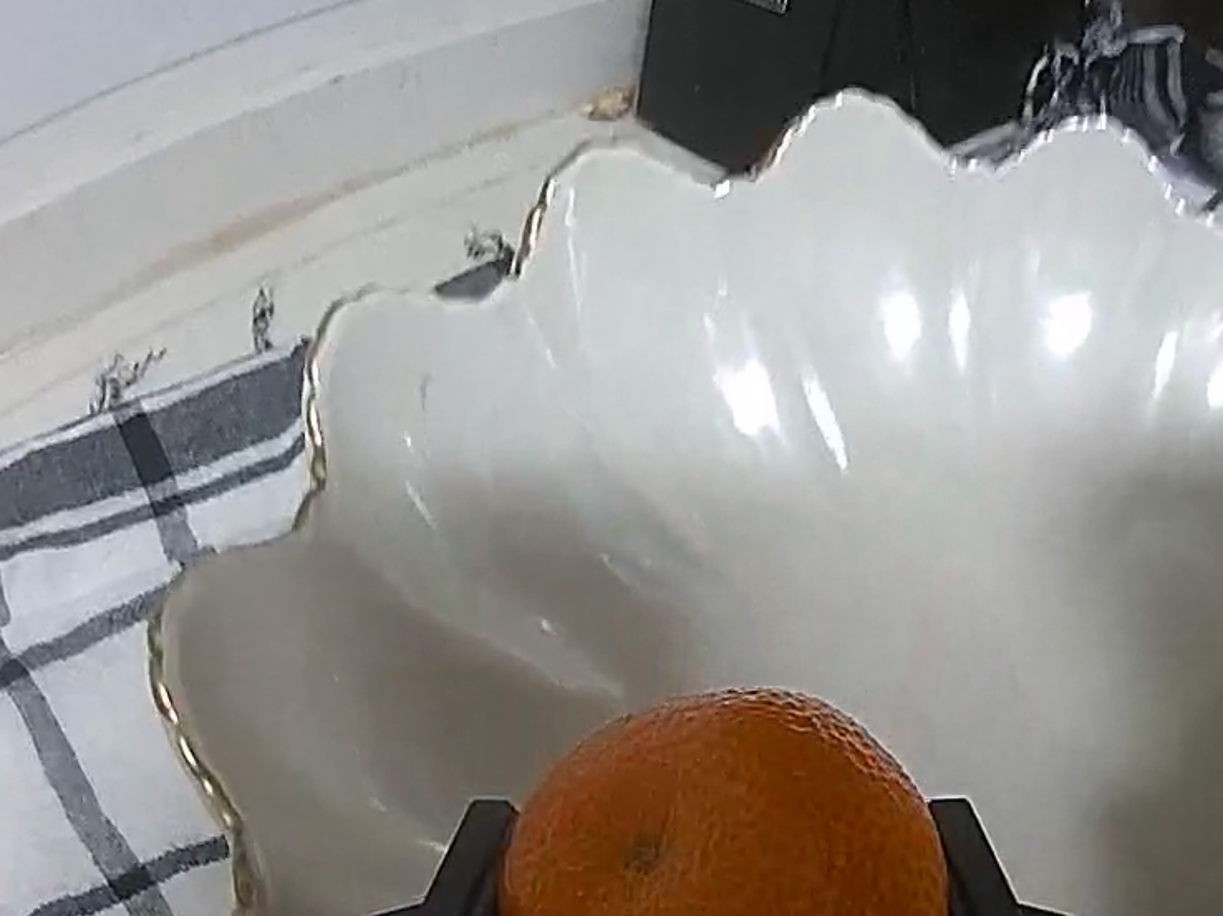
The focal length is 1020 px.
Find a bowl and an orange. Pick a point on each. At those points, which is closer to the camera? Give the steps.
Bowl: at (917, 438), depth: about 22.5 cm
Orange: at (725, 887), depth: about 8.8 cm
Comparison: 8.8 < 22.5
Answer: orange
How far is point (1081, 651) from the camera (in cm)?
20.5
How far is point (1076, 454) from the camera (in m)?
0.227
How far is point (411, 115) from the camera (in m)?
0.314
